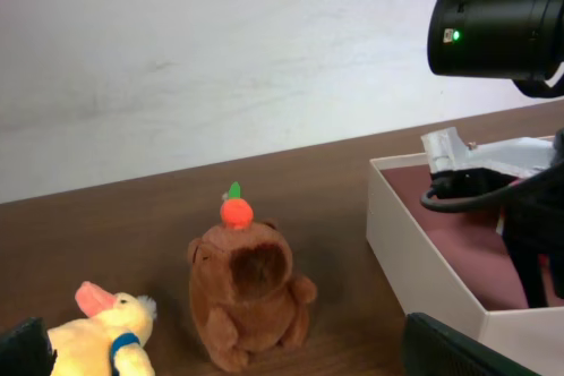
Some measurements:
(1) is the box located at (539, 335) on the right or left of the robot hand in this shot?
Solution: right
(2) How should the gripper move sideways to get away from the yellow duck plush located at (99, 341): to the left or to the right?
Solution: right
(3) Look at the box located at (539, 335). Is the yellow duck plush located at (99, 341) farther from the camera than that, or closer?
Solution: farther
